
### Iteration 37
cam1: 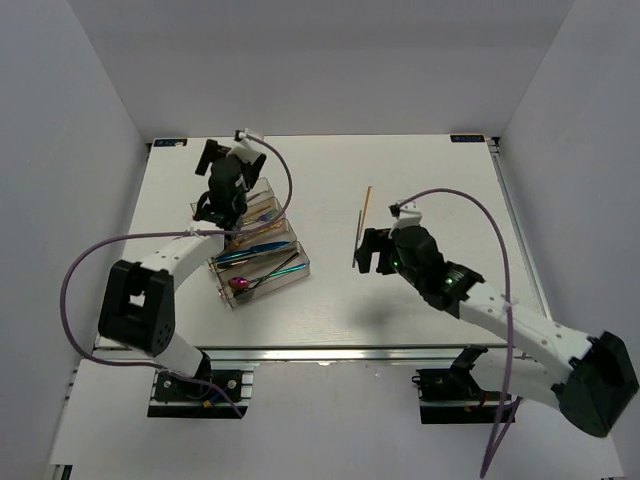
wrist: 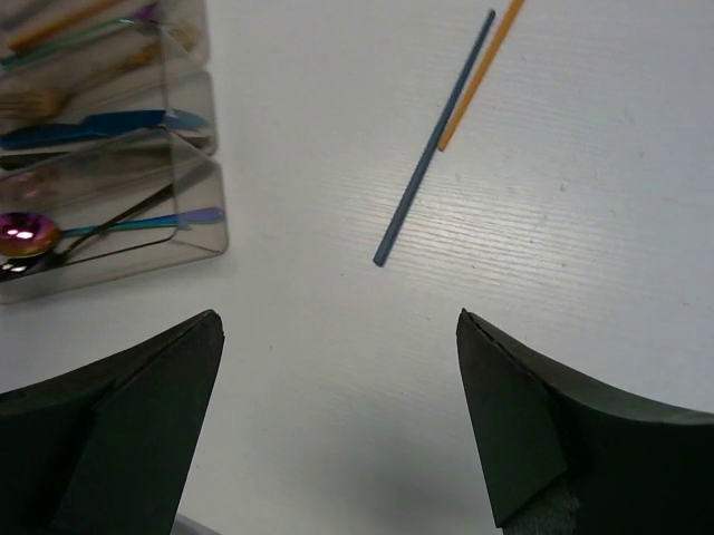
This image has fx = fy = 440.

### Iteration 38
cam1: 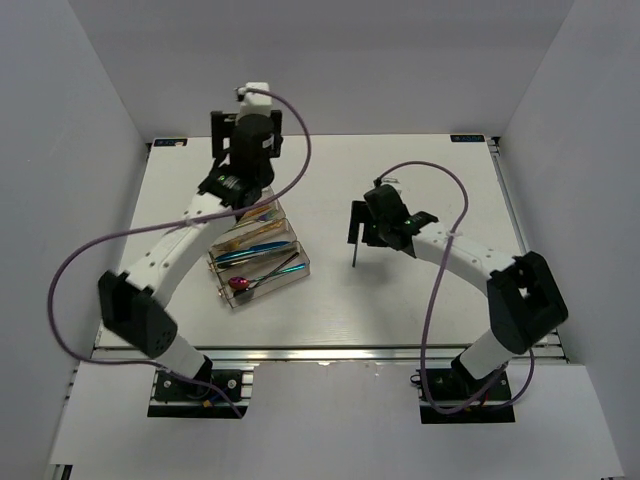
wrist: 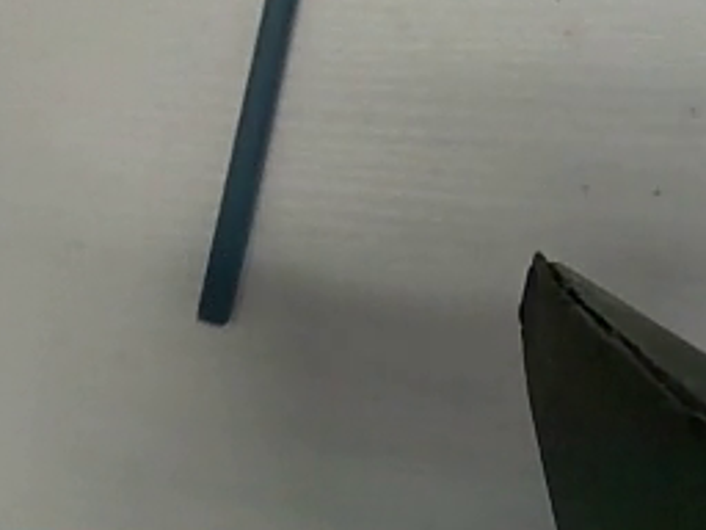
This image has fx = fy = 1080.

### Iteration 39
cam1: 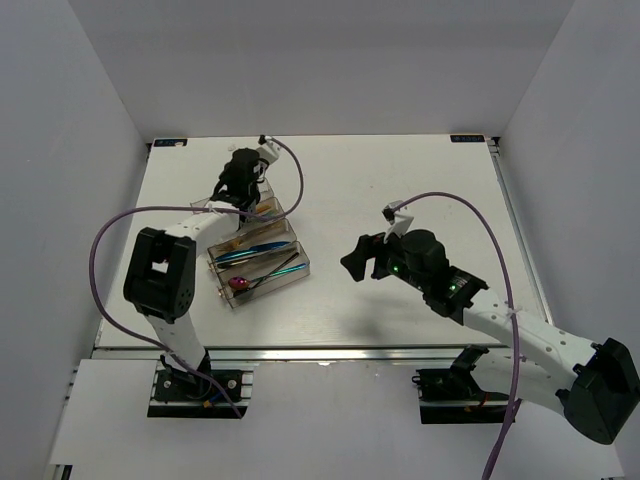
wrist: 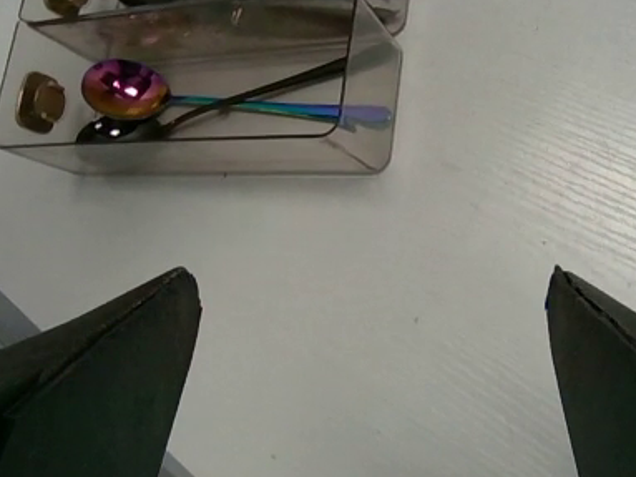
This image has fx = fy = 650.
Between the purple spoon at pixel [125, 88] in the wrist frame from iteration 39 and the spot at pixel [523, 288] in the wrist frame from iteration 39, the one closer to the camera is the spot at pixel [523, 288] in the wrist frame from iteration 39.
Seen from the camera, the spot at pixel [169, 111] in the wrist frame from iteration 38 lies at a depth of two hundred thirty-three millimetres.
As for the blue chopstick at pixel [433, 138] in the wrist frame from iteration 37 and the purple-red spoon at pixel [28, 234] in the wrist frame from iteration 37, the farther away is the purple-red spoon.
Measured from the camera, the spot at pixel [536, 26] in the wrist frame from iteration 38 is two hundred sixteen millimetres away.
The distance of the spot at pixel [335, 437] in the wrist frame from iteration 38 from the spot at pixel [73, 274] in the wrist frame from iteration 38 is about seventy millimetres.
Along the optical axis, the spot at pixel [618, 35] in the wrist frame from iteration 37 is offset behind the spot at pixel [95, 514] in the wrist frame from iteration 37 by one hundred ninety-one millimetres.
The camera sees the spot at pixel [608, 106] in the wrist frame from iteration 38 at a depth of two hundred eighteen millimetres.
